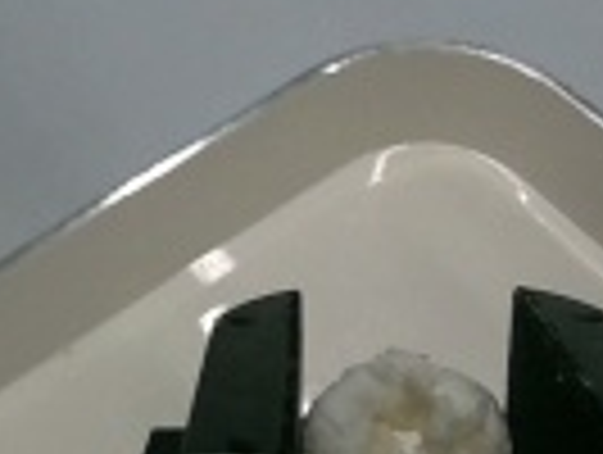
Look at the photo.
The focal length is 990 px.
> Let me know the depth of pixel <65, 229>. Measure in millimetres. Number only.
155
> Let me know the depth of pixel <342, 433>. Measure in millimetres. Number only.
85
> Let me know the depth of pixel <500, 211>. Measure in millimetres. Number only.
167
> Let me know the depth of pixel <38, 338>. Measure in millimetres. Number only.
159
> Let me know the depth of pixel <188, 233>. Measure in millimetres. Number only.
166
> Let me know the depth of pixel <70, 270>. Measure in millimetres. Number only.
157
